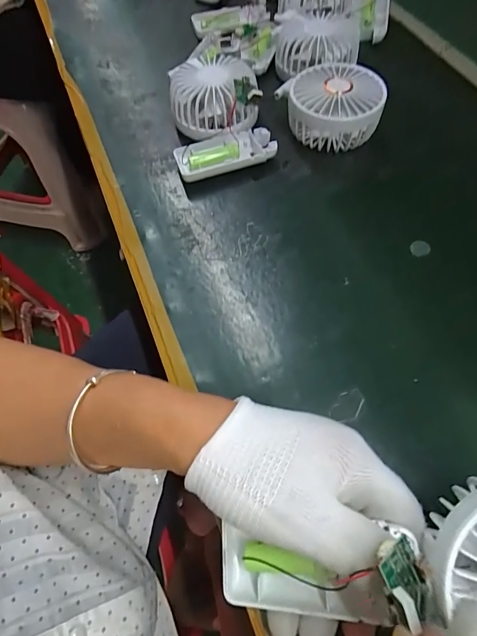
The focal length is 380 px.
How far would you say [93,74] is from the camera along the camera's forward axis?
0.460 m

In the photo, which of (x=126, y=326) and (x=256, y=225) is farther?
(x=126, y=326)

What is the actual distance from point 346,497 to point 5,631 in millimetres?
213

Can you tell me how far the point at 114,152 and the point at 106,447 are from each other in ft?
1.003

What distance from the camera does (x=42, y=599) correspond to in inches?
9.72

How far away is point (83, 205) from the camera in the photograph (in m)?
1.120

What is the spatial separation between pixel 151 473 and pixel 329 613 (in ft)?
0.684

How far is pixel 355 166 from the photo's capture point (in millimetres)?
369

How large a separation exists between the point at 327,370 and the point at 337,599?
133 millimetres

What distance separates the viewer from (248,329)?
0.962 ft

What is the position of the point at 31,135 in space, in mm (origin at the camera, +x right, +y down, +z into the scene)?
(-487, -429, 905)

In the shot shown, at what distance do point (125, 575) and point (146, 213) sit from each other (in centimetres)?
29.5

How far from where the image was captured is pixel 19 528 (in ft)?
0.846

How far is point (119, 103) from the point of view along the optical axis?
43.1 centimetres

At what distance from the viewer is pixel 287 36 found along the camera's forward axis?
41.4 cm

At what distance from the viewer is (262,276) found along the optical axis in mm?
313

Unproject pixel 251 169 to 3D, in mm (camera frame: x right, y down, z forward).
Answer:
(13, -143, 370)

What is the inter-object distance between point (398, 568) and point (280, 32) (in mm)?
502

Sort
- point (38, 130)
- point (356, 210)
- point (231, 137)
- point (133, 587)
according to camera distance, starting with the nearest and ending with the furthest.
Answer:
point (133, 587) → point (356, 210) → point (231, 137) → point (38, 130)

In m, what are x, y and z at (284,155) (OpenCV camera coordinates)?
(0.045, -0.159, 0.376)

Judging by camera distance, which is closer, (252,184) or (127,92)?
(252,184)

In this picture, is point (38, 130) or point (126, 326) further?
point (38, 130)

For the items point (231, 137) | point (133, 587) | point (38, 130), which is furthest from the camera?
point (38, 130)
